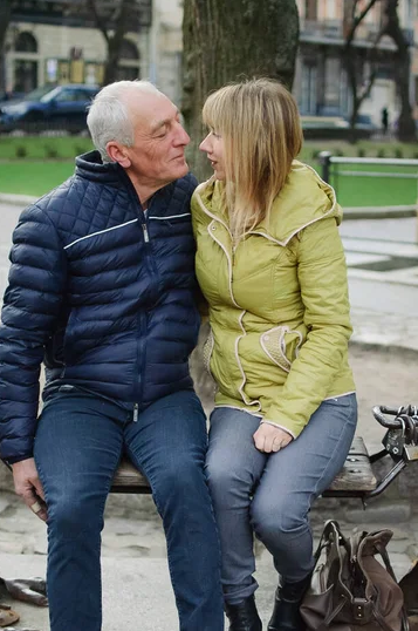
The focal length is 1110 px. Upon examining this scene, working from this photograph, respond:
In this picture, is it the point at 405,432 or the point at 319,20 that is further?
the point at 319,20

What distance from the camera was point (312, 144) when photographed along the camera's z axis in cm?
3707

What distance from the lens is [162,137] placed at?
325 centimetres

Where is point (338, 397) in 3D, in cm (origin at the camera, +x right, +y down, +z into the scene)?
(38, 24, 325)

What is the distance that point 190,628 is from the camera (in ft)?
9.79

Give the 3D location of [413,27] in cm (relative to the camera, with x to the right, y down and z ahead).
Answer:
(1171, -1643, 6337)

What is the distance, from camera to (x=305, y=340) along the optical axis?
3.27 m

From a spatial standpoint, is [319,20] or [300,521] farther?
[319,20]

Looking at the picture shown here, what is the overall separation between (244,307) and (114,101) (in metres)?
0.71

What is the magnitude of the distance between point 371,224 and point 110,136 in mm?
11150

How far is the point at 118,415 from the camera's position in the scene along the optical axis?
323cm

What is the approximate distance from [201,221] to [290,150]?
35 centimetres

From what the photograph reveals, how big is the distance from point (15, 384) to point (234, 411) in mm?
641

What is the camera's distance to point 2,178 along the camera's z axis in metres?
20.5

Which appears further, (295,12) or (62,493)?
(295,12)

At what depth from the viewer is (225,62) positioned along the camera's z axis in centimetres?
525

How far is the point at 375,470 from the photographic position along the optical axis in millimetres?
4454

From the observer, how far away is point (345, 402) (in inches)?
128

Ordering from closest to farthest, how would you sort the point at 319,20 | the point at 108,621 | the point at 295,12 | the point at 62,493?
the point at 62,493 < the point at 108,621 < the point at 295,12 < the point at 319,20

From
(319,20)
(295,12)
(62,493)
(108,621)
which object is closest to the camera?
(62,493)

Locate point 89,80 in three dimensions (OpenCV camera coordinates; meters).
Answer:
(-5.71, -11.21, 53.01)

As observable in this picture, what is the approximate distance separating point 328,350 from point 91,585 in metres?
0.92

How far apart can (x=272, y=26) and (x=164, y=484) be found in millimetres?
2888
